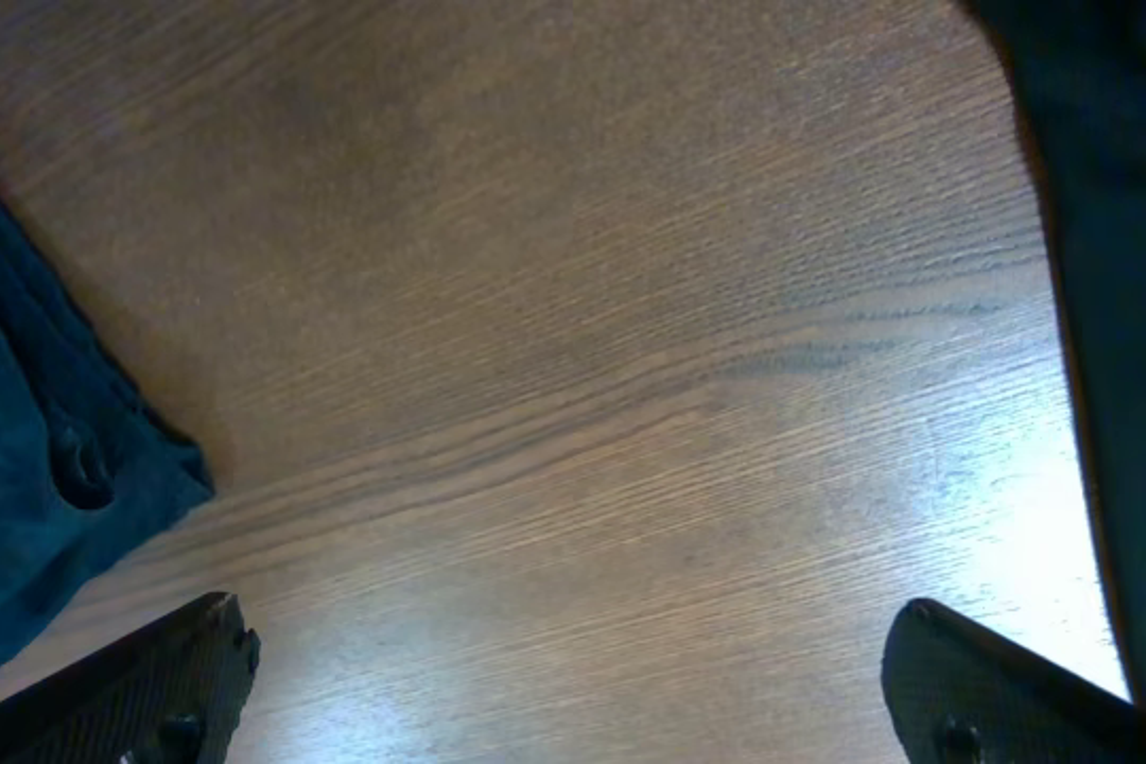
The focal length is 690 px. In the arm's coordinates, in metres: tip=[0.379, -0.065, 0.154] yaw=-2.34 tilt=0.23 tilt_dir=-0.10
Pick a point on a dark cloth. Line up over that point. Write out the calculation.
Dark cloth: at (1127, 66)
Going straight down, the gripper lands at: (634, 366)
Offset right in the picture ≈ 0.140 m
Offset up in the picture ≈ 0.097 m
Picture right, in the arm's axes = (cos(yaw), sin(yaw)) = (cos(-2.34), sin(-2.34)) = (-0.696, -0.718)
Picture up, in the arm's axes = (-sin(yaw), cos(yaw)) = (0.718, -0.696)
Move = offset right × picture right + offset up × picture up = 0.140 × (-0.696, -0.718) + 0.097 × (0.718, -0.696) = (-0.028, -0.168) m
Target = tip + move = (0.379, -0.065) + (-0.028, -0.168) = (0.351, -0.233) m
Distance to move = √((-0.028)² + (-0.168)²) = 0.170 m
Lined up before moving (within 0.02 m)? 0.170 ≥ 0.02, so no
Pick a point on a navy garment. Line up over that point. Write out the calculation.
Navy garment: at (47, 474)
Going straight down, the gripper lands at: (634, 366)
Offset right in the picture ≈ -0.247 m
Offset up in the picture ≈ -0.054 m
Picture right, in the arm's axes = (cos(yaw), sin(yaw)) = (cos(-2.34), sin(-2.34)) = (-0.696, -0.718)
Picture up, in the arm's axes = (-sin(yaw), cos(yaw)) = (0.718, -0.696)
Move = offset right × picture right + offset up × picture up = -0.247 × (-0.696, -0.718) + (-0.054) × (0.718, -0.696) = (0.133, 0.215) m
Target = tip + move = (0.379, -0.065) + (0.133, 0.215) = (0.512, 0.150) m
Distance to move = √(0.133² + 0.215²) = 0.253 m
Lined up before moving (within 0.02 m)? 0.253 ≥ 0.02, so no
